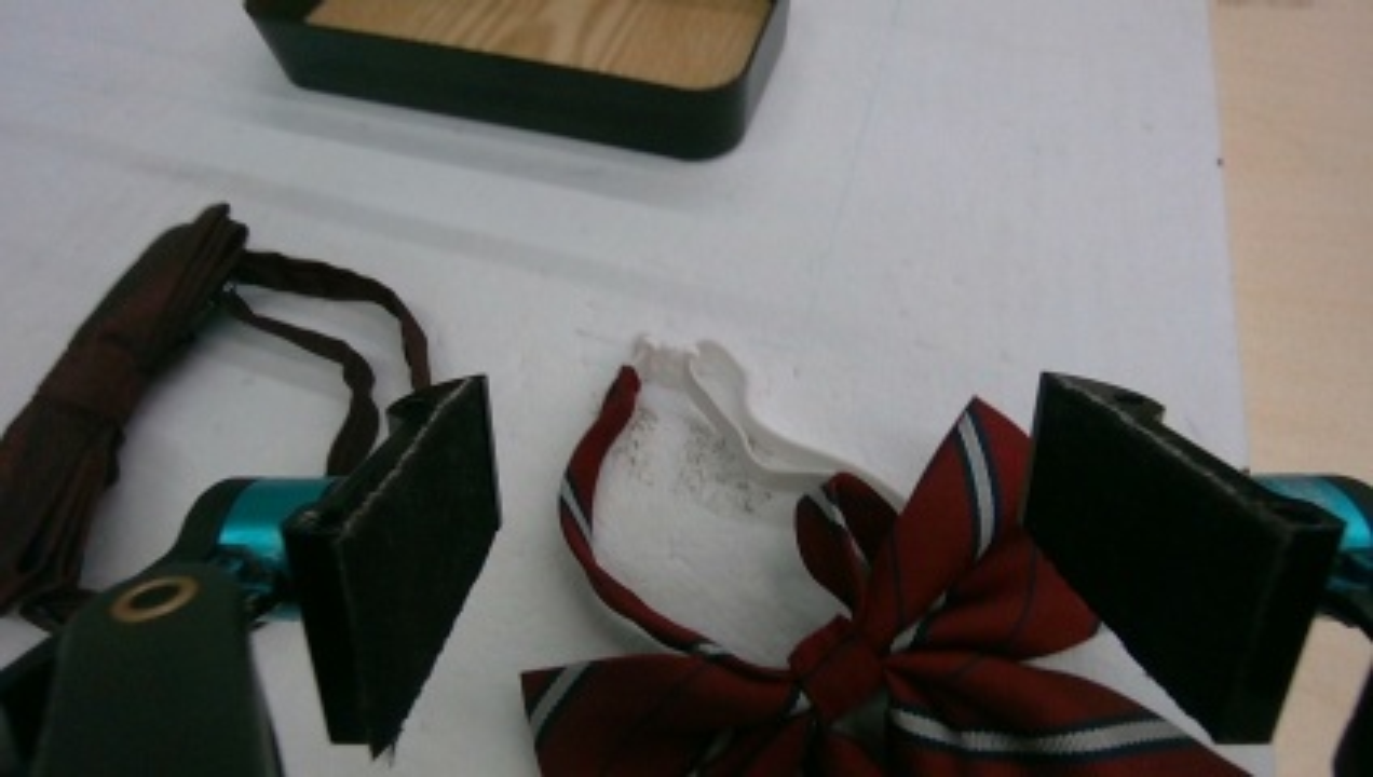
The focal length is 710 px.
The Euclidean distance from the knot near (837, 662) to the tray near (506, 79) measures 22 cm.
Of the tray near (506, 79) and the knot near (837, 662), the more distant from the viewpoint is the tray.
